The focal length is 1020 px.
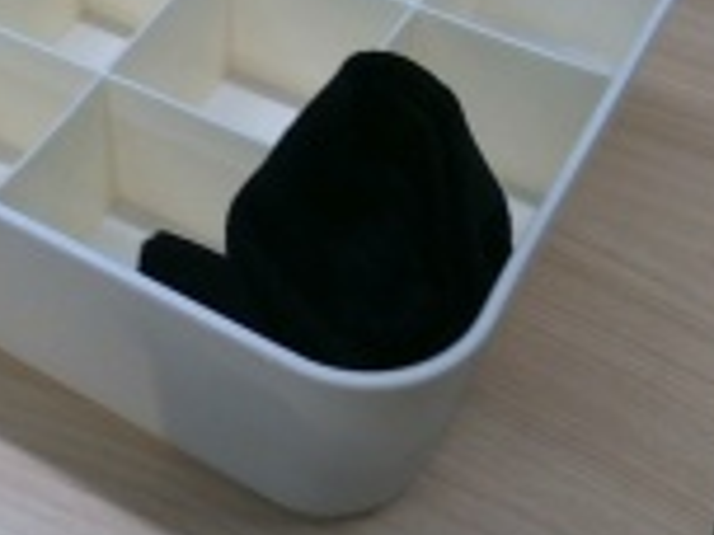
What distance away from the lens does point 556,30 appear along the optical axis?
13.35 inches

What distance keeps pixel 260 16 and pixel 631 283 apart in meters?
0.130

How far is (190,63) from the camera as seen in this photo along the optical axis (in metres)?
0.301

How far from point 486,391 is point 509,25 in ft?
0.442

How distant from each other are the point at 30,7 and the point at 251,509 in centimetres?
17.3

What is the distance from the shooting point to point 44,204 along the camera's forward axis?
25.3cm

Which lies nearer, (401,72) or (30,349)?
(401,72)

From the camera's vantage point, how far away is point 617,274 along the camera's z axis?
29.5cm

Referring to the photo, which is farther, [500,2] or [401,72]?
[500,2]

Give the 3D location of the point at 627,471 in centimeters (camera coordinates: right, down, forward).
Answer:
(6.4, 5.0, 25.8)

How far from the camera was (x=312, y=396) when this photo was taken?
0.185m

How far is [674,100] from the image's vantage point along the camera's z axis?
0.339 metres

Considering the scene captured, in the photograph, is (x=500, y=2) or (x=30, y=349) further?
(x=500, y=2)

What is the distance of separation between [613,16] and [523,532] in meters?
0.164

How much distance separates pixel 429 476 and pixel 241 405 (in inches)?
2.65

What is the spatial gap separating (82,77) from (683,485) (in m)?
0.180

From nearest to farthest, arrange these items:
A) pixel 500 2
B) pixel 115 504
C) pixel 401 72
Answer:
pixel 401 72 → pixel 115 504 → pixel 500 2

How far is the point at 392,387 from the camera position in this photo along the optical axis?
0.587 ft

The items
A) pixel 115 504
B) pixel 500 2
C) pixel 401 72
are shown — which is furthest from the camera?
pixel 500 2

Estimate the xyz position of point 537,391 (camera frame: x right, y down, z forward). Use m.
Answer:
(0.045, 0.032, 0.269)

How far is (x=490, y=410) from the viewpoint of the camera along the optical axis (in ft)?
0.868

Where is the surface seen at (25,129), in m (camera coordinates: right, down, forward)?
(-0.096, -0.040, 0.290)

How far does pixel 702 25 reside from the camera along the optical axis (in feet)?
1.187
